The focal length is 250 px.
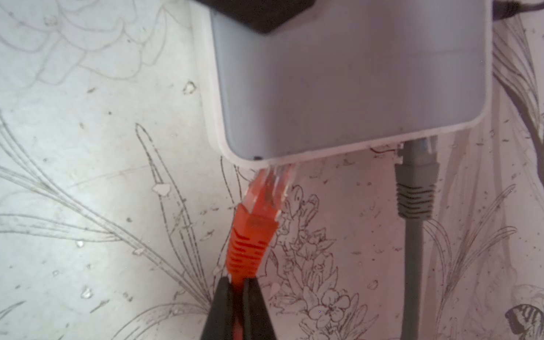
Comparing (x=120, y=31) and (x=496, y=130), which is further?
(x=496, y=130)

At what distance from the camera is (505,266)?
0.626 feet

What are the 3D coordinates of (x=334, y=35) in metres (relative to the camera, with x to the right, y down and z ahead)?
(0.018, -0.038, 0.075)

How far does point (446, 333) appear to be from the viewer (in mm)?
184

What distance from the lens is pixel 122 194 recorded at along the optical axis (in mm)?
85

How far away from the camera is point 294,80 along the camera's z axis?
73 millimetres

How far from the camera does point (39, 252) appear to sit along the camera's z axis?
0.078 metres

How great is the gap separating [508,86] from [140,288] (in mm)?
205

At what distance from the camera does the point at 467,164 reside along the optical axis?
0.153 metres

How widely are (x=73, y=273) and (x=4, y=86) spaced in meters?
0.064

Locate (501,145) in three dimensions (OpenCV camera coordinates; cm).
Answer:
(12.7, -1.4, 16.0)

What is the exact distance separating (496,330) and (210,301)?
209 mm

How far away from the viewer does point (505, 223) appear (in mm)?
179

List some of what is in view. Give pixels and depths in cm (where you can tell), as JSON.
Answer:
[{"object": "white rectangular switch box", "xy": [346, 87], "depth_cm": 8.1}, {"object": "orange rubber-booted plug", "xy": [254, 220]}]

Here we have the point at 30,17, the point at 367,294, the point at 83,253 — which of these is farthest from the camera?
the point at 367,294

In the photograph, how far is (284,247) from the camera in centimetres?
11.9

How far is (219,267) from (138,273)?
0.108 feet

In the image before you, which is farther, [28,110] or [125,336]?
[125,336]
